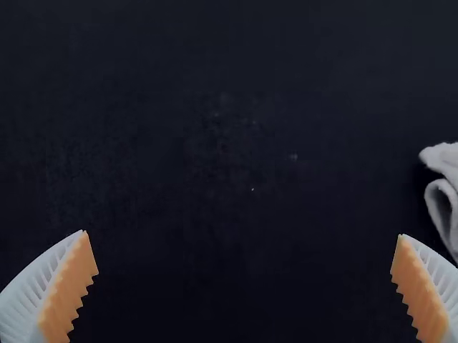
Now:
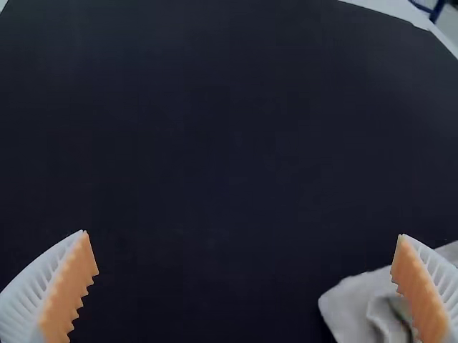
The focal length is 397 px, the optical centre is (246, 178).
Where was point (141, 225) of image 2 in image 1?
[165, 95]
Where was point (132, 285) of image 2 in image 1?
[159, 170]
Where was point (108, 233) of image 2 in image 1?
[125, 110]
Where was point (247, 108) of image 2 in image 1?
out of view
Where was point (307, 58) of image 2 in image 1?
out of view
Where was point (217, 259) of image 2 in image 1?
[262, 127]
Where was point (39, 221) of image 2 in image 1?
[38, 113]
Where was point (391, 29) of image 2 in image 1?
out of view
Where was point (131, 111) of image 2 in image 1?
out of view
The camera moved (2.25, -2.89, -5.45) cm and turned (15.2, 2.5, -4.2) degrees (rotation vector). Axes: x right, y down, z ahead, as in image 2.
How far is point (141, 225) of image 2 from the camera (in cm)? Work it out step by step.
Match in image 1: (165, 95)
Lens distortion: too large to triangulate
Estimated depth ≈ 30.6 cm
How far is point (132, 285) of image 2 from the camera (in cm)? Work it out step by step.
Match in image 1: (159, 170)
Lens distortion: too large to triangulate
Estimated depth ≈ 27.1 cm
